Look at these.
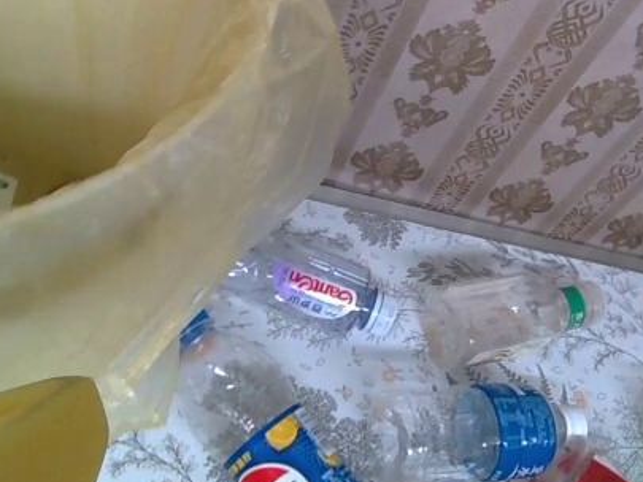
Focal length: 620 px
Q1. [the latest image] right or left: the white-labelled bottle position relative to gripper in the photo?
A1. Right

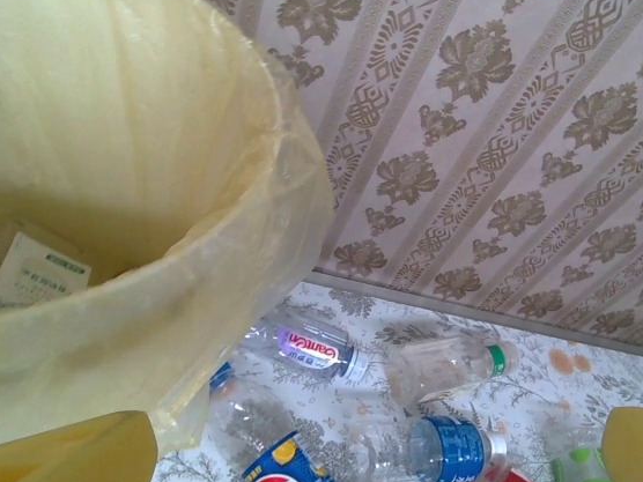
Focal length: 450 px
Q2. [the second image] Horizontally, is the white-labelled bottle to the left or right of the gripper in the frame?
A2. Right

